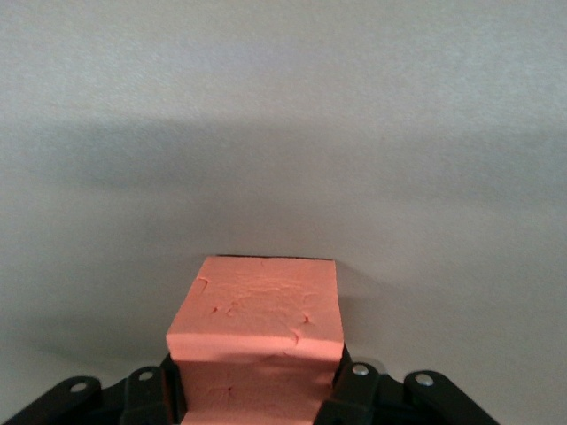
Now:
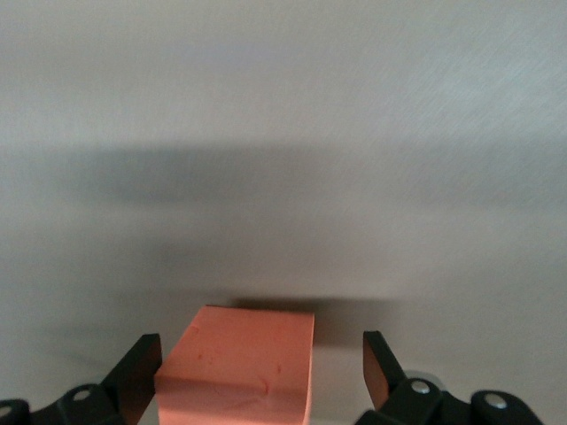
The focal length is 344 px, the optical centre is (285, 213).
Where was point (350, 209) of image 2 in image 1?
[388, 138]
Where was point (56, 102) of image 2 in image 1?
out of view
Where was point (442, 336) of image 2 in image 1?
[479, 285]
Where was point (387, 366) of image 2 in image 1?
on the gripper
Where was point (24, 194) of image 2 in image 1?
[11, 113]
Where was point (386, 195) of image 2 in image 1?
[431, 122]
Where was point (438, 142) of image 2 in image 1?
[496, 60]
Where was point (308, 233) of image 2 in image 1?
[339, 164]
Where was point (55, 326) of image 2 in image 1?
[47, 268]
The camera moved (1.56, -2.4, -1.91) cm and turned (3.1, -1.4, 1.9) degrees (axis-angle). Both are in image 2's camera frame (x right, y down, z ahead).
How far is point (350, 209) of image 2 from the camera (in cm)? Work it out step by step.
Same point in image 1: (388, 138)
Lens distortion: small
Corrected for the turn = (388, 138) rotated by (-3.1, 1.4, -1.9) degrees = (394, 153)
Disparity in y = 153 − 209 = -56 px
Pixels from centre = 153 − 213 = -60 px
Depth = (focal length × move down − pixels from centre × move ahead) ÷ disparity = (344 × (-2.4) − (-60) × (-1.91)) ÷ (-56) = (-825.6 − 114.6) ÷ (-56) = -940.2 ÷ (-56) = 16.8 cm
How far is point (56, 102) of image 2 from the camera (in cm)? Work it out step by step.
Same point in image 1: out of view, so can't triangulate
Depth ≈ 17.3 cm
